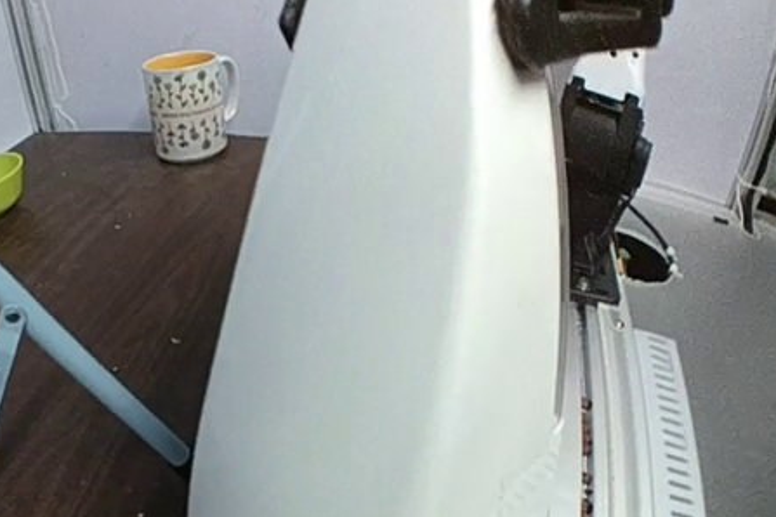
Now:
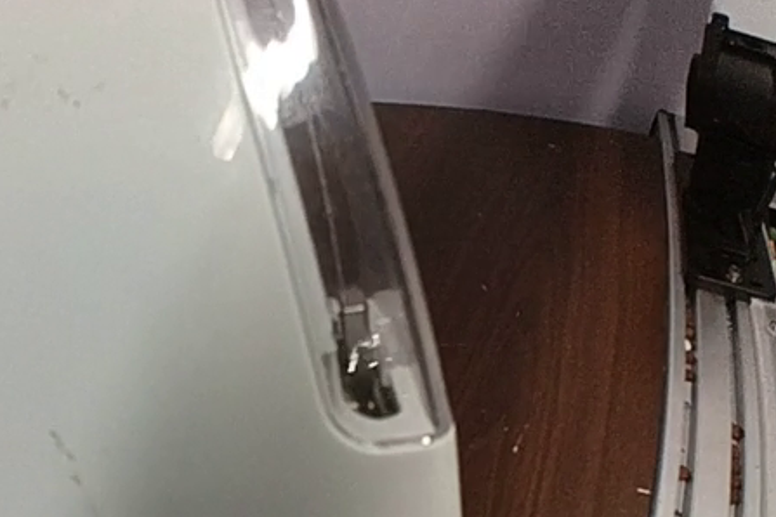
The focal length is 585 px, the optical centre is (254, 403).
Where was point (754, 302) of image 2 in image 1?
[600, 306]
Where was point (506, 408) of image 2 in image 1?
hidden
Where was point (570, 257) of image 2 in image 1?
hidden
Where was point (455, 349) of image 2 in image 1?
hidden
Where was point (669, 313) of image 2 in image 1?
hidden
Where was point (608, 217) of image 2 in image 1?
hidden
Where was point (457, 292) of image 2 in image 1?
hidden
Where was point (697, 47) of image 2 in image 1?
[565, 97]
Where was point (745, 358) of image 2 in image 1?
[593, 348]
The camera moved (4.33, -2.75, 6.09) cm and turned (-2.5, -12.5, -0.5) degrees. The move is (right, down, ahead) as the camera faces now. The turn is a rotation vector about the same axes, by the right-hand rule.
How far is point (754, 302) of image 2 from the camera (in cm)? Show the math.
Same point in image 1: (600, 306)
Lens distortion: too large to triangulate
Depth by eye ≈ 28.1 cm
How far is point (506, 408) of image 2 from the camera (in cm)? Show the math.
Same point in image 1: hidden, so can't triangulate
Depth by eye ≈ 28.6 cm
